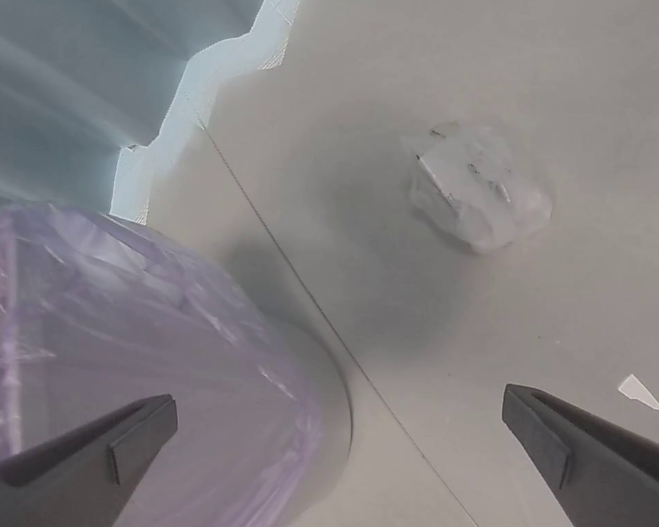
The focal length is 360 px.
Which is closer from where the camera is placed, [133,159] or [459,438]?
[459,438]

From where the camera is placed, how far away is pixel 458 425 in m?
0.236

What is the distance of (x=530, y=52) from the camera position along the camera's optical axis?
26.1cm

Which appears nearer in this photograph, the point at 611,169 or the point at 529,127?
the point at 611,169

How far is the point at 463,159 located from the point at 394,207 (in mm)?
104

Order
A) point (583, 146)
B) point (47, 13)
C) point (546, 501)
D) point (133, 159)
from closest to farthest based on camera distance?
point (546, 501) → point (583, 146) → point (47, 13) → point (133, 159)

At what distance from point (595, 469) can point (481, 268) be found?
0.691 ft

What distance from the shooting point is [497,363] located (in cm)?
23.2

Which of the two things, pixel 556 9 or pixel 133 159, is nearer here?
pixel 556 9

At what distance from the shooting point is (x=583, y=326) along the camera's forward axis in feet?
0.677

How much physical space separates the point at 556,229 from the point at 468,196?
0.097 metres

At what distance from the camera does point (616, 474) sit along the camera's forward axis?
0.049 meters

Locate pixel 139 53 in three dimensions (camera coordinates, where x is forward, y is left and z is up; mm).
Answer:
(412, 271, 286)

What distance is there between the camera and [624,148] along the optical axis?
0.682ft

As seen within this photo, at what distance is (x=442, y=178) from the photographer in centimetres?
18.6

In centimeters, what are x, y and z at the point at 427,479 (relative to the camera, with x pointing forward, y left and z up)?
(23.5, -7.0, -15.9)

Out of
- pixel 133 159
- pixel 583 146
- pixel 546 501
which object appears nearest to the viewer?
pixel 546 501

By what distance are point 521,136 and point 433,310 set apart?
0.159 m

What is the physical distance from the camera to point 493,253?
0.251 m

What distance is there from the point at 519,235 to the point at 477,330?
7.4 centimetres

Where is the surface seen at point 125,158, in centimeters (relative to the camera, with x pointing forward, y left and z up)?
(52.6, 34.0, 16.7)

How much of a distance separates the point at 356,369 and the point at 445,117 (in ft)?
0.766

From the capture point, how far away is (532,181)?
24.4cm
